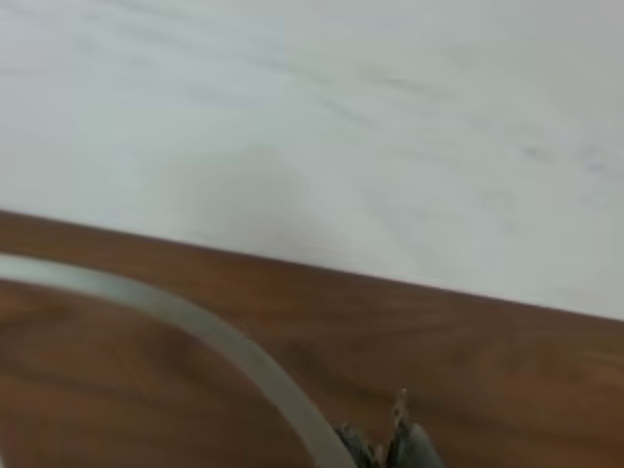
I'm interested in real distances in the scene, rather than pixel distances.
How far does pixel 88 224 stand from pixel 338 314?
0.167 metres

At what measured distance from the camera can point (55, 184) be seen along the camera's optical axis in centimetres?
40.1

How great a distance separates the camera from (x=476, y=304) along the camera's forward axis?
47.1cm

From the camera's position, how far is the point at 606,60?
342 mm

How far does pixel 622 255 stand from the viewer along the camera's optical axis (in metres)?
0.450

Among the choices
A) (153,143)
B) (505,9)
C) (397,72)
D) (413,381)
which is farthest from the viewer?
(413,381)

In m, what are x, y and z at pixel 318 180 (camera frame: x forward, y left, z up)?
(0.399, -0.005, 0.032)

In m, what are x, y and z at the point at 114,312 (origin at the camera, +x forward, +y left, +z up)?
(0.388, 0.112, -0.045)

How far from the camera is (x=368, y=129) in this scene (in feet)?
1.227

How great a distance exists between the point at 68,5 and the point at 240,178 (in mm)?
129

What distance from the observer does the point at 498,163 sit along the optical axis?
1.283 ft

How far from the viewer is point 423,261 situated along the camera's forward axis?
452 mm

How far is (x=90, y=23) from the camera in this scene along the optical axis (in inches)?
12.96

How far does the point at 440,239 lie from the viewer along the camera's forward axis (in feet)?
1.430

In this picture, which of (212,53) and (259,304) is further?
(259,304)

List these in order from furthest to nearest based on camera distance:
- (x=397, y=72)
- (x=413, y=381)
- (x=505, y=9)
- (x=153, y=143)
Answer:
1. (x=413, y=381)
2. (x=153, y=143)
3. (x=397, y=72)
4. (x=505, y=9)

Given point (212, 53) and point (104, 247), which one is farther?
point (104, 247)

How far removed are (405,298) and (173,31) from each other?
0.232 metres

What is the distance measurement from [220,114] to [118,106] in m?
0.053

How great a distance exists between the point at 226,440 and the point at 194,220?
140 mm

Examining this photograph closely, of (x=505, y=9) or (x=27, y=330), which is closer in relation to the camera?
(x=505, y=9)

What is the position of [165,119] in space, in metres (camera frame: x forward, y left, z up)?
(0.368, 0.079, 0.062)

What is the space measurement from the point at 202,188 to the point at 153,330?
88 mm
